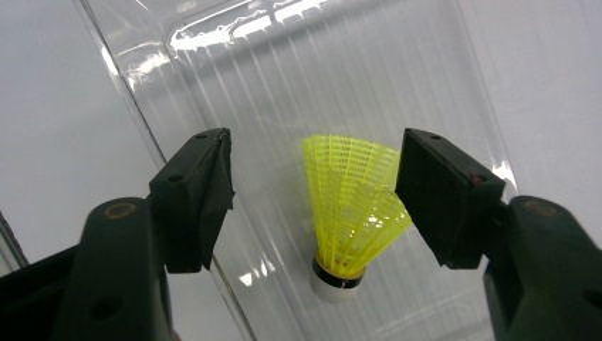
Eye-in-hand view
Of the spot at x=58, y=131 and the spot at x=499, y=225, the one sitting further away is the spot at x=58, y=131.
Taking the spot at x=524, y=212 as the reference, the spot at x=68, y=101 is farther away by 8.1 cm.
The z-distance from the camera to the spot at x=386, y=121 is 17.0 cm.
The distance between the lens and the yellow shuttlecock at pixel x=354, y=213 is 14.7 cm.
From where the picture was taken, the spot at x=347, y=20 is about 16.2 cm away.
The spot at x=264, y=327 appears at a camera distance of 17.7 cm.
